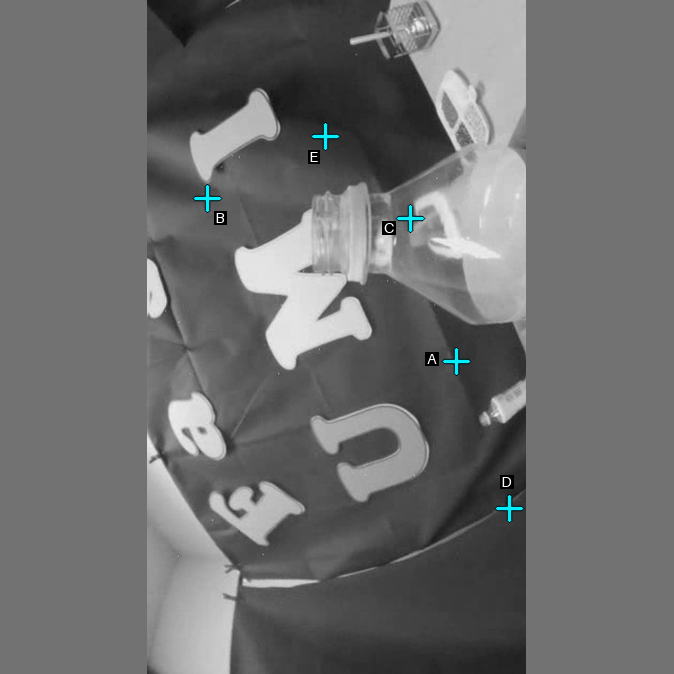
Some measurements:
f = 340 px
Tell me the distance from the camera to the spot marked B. 796 millimetres.
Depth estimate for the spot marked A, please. 796 millimetres.
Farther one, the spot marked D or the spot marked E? The spot marked D.
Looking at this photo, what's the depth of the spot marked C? 95 millimetres.
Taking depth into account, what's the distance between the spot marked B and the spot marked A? 837 millimetres.
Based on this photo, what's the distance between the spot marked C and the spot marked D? 1064 millimetres.
